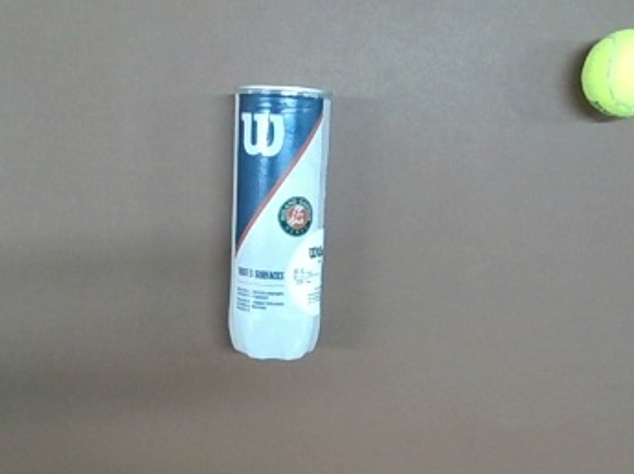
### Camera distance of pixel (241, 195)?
about 55.3 centimetres

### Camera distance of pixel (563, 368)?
about 63.6 centimetres

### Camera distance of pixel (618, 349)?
about 63.5 centimetres

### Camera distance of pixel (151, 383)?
about 62.9 centimetres

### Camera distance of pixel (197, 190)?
about 60.6 centimetres

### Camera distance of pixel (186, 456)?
about 63.9 centimetres

